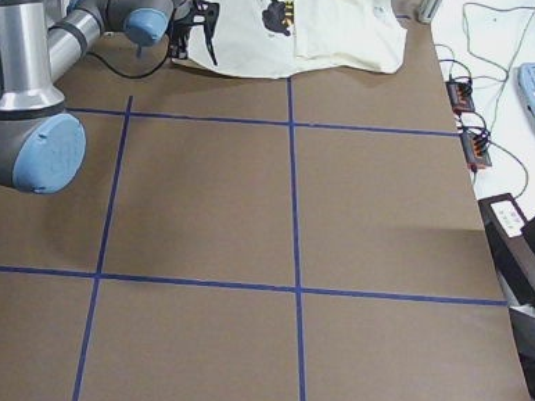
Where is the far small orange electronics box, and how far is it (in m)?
(459, 92), 1.381 m
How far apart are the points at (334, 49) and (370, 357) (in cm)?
75.3
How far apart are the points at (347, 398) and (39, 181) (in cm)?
65.5
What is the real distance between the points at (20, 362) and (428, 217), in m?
0.868
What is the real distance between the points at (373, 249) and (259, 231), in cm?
23.5
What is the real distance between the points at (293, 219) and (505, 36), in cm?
99.2
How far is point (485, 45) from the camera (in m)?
1.537
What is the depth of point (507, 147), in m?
1.320
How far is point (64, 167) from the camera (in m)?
0.727
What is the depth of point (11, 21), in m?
0.654
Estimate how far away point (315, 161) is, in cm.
118.1
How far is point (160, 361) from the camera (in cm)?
93.1
